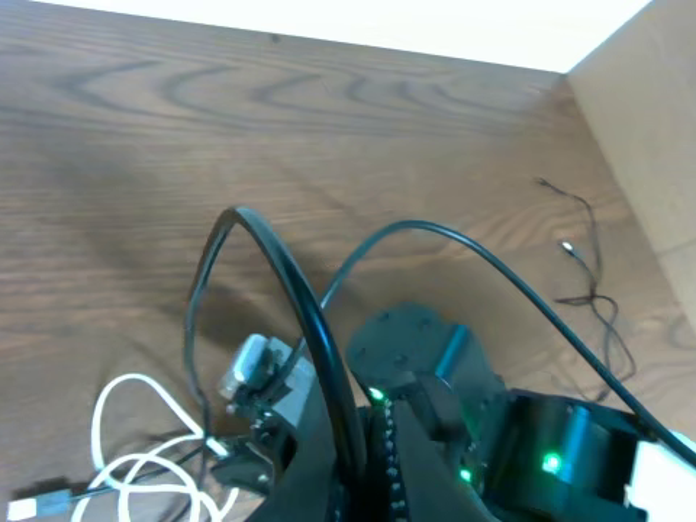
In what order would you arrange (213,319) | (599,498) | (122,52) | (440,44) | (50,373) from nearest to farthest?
(599,498) < (50,373) < (213,319) < (122,52) < (440,44)

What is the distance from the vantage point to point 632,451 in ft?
0.736

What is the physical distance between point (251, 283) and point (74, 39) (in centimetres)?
30.6

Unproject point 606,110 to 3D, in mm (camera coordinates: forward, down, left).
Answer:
(893, -293, -506)

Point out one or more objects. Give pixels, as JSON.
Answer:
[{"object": "black cable", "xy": [284, 268]}]

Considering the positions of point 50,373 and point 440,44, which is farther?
point 440,44

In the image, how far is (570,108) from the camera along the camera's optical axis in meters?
0.913

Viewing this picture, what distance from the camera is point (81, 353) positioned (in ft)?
1.263

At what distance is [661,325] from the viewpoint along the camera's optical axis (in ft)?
2.530

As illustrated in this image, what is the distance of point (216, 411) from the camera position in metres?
0.412

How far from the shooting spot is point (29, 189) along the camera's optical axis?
414mm

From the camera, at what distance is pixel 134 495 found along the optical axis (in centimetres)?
36.4

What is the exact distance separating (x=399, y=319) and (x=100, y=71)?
422mm

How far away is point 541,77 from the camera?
0.905 m

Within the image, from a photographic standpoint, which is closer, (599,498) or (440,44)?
(599,498)

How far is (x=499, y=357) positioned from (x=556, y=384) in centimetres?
9.9

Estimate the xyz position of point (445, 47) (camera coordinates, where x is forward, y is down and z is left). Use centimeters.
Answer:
(75.5, -34.7, -15.9)

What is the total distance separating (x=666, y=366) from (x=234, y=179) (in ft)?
2.370
